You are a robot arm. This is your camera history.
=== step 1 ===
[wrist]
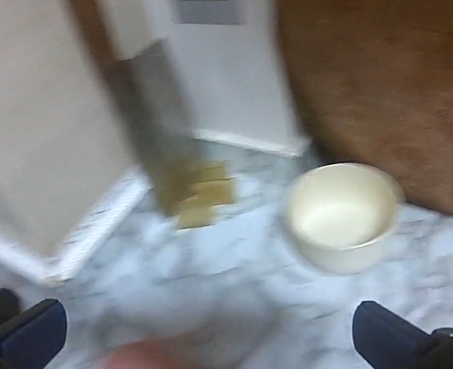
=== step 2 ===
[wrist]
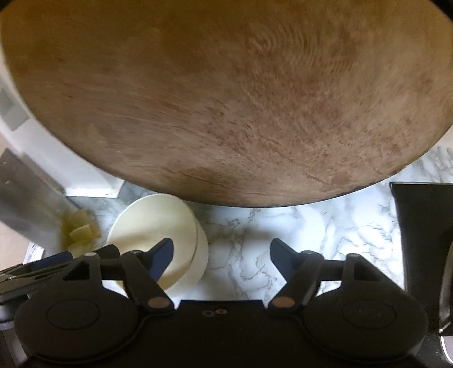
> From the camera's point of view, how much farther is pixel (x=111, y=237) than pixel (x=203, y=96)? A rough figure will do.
Approx. 88 millimeters
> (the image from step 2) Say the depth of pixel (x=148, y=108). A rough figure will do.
Approx. 130 millimeters
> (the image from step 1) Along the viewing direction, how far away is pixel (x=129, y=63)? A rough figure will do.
Approx. 415 millimeters
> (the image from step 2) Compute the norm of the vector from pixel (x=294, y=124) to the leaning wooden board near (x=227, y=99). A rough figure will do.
Approx. 49 millimeters
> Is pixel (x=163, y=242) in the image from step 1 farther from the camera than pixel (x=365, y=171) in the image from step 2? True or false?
True
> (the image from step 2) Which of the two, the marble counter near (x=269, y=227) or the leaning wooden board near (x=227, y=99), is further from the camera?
The marble counter
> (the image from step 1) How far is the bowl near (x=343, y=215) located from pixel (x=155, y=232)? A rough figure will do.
Approx. 214 millimeters
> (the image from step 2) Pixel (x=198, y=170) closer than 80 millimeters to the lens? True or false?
False
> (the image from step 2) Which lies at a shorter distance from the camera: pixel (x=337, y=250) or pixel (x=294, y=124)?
Pixel (x=294, y=124)
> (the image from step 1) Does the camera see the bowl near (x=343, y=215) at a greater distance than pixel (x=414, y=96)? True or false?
True
